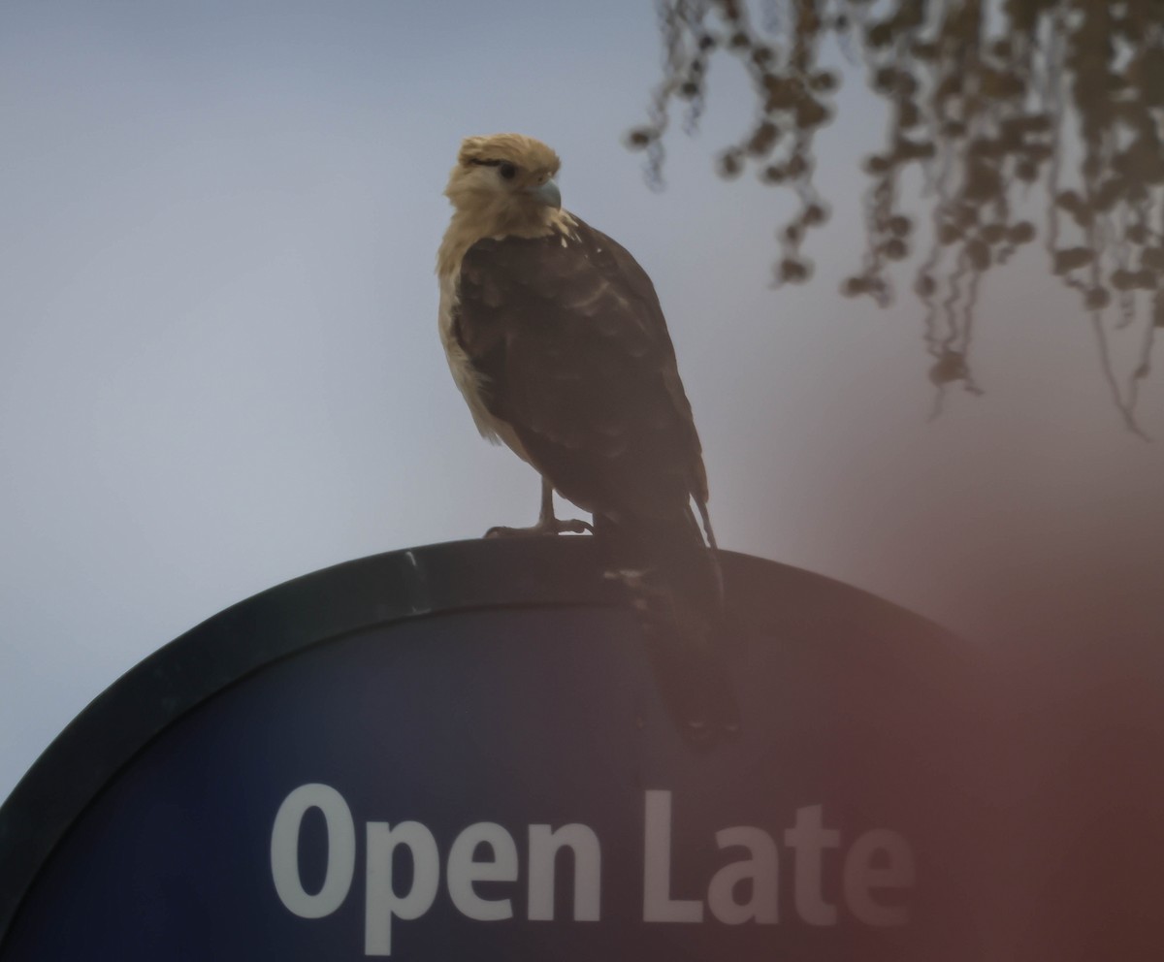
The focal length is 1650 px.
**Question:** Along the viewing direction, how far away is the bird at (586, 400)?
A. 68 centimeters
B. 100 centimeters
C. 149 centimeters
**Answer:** B

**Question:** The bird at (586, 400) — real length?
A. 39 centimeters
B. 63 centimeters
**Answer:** A

